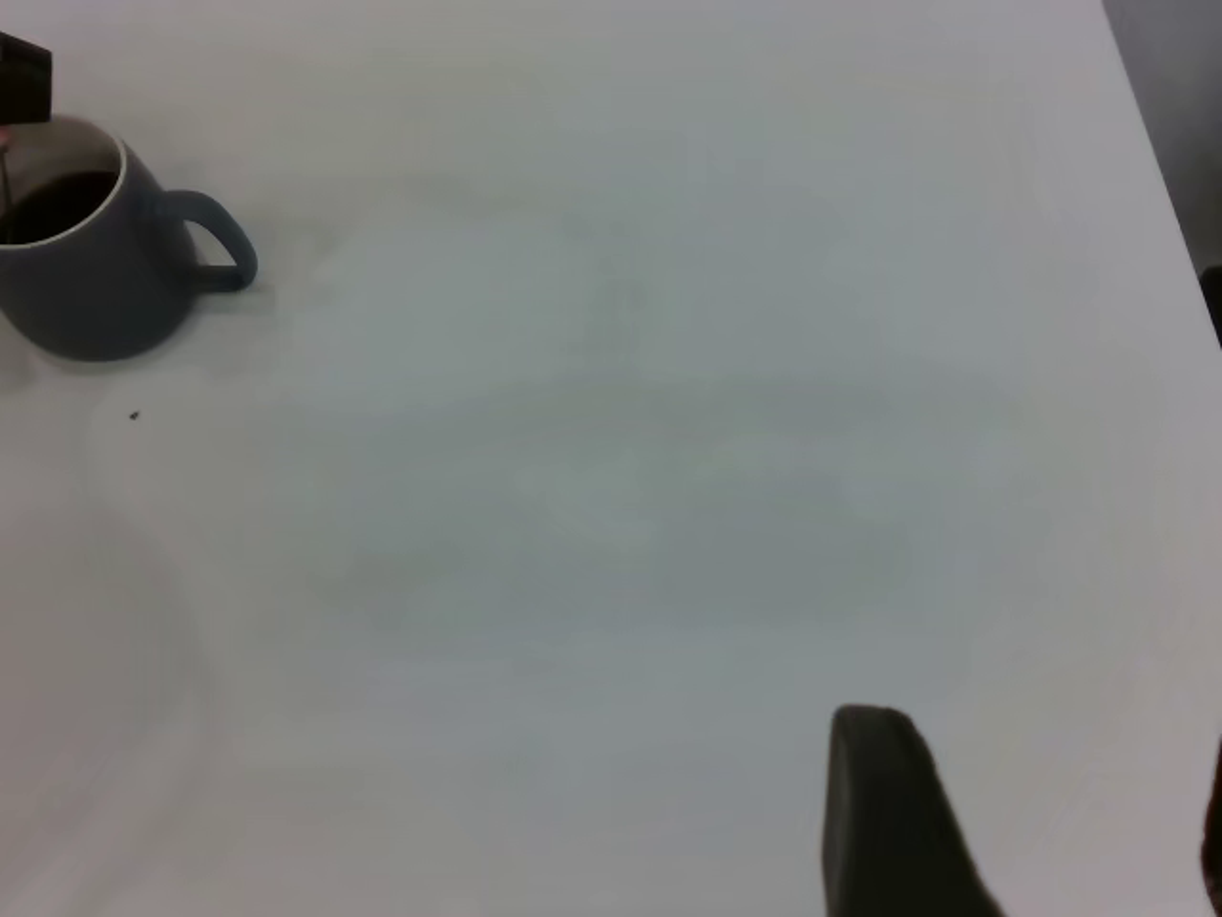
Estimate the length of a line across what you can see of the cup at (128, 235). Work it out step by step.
True size ≈ 10.2 cm
Endpoints: (128, 149), (128, 356)
Apparent size = 356 - 149 = 207 px
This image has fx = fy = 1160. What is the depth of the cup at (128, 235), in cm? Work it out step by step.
Distance = focal length · true size / apparent size = 1160 · 10.2 / 207 = 57.2 cm
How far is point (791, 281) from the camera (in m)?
0.590
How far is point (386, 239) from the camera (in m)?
0.612
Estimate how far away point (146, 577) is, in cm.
51.8
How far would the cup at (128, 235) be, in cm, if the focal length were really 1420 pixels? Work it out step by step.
Distance = focal length · true size / apparent size = 1420 · 10.2 / 207 = 70.0 cm
